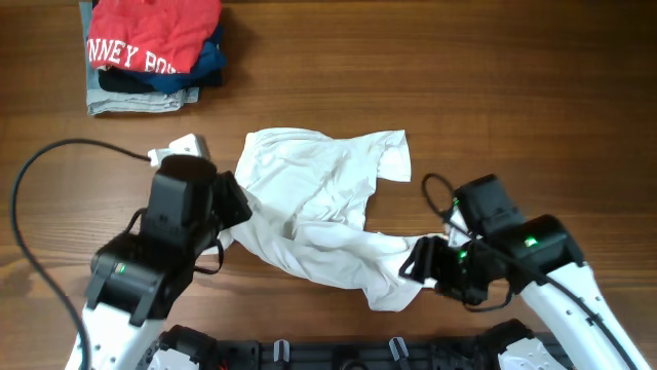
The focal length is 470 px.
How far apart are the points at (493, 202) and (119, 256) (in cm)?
42.1
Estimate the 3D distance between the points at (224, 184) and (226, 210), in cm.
3.4
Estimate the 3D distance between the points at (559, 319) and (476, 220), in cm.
15.5
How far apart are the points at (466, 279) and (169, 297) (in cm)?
38.2
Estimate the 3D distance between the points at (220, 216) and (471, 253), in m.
0.328
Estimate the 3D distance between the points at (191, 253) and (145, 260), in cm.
5.3
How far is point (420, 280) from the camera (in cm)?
65.8
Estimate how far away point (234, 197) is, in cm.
59.8
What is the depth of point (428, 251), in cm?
67.6
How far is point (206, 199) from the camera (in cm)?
50.3
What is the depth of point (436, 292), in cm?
75.0
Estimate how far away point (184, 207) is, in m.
0.476
